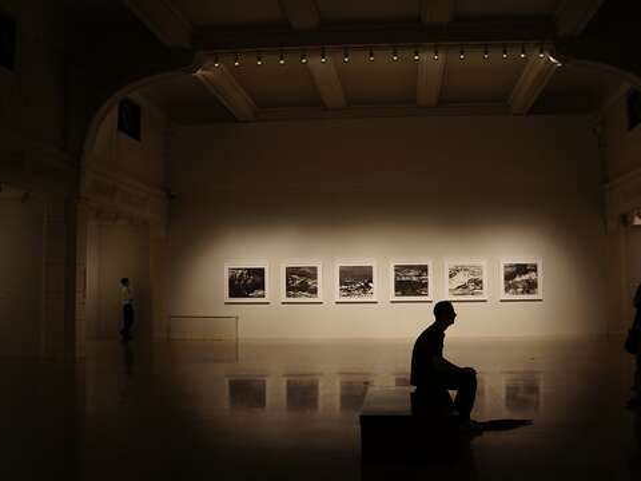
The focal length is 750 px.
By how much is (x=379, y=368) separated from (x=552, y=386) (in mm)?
4592

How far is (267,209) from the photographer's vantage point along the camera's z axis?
29.2m

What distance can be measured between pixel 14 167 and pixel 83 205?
3001 millimetres

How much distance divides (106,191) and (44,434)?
15.1 meters

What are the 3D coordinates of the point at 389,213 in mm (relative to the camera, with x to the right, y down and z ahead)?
(2648, -1053, 28661)

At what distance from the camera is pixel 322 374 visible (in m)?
15.3

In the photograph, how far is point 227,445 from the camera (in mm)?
8117

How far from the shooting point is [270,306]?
94.6 feet

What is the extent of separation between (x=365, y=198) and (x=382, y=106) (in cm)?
360

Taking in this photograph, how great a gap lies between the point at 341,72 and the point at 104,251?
39.3 ft

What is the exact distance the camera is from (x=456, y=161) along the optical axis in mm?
28576

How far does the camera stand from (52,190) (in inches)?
754

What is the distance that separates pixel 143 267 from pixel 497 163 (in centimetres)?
1418

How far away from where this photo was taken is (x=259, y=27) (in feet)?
64.1

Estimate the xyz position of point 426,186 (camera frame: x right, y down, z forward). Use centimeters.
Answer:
(409, -208, 2859)

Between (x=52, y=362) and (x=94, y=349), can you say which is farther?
(x=94, y=349)

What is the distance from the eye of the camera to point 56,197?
1945 cm

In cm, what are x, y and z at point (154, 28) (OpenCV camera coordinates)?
(-403, -514, 1843)

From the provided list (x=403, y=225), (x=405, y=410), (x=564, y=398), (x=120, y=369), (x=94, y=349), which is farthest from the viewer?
(x=403, y=225)

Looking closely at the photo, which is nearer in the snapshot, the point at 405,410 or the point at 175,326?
the point at 405,410

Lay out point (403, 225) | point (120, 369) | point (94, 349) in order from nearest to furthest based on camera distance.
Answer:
1. point (120, 369)
2. point (94, 349)
3. point (403, 225)

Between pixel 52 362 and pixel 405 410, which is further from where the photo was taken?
pixel 52 362

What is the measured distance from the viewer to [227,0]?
1789cm
